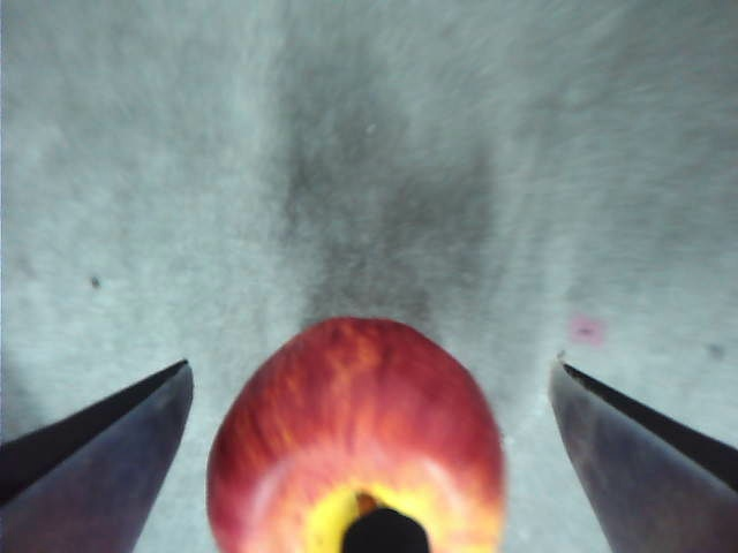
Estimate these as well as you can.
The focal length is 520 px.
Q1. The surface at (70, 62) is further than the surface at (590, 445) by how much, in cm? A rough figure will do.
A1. 5cm

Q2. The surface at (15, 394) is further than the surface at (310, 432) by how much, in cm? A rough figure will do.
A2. 8cm

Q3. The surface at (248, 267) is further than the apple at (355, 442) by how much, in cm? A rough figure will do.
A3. 7cm

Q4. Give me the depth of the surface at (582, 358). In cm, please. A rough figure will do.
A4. 16cm

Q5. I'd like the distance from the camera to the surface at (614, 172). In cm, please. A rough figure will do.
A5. 15cm

